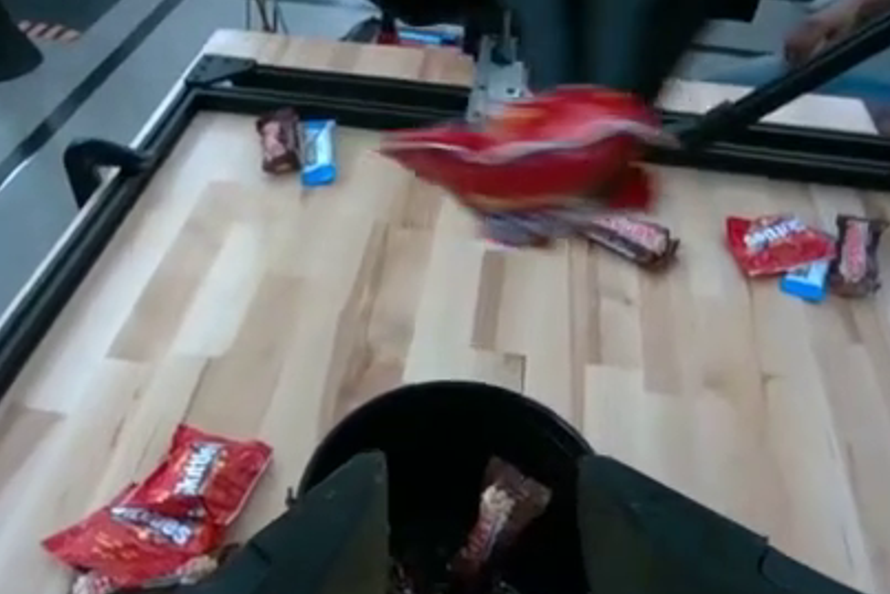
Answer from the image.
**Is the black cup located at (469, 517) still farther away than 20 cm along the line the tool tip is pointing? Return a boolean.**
true

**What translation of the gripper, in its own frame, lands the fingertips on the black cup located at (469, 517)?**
1.7 cm to the right, 17.4 cm down and 26.6 cm forward

